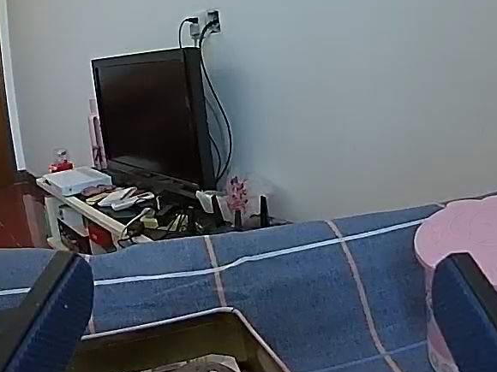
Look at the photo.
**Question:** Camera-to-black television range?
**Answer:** approx. 1.817 meters

